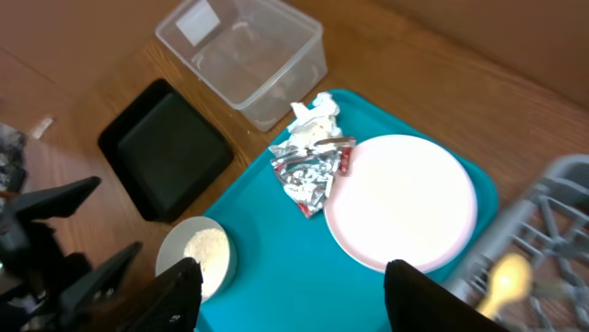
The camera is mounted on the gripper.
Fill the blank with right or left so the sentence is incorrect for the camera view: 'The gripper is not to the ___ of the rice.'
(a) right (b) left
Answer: (a)
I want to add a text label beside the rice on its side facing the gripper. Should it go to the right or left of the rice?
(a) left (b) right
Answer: (b)
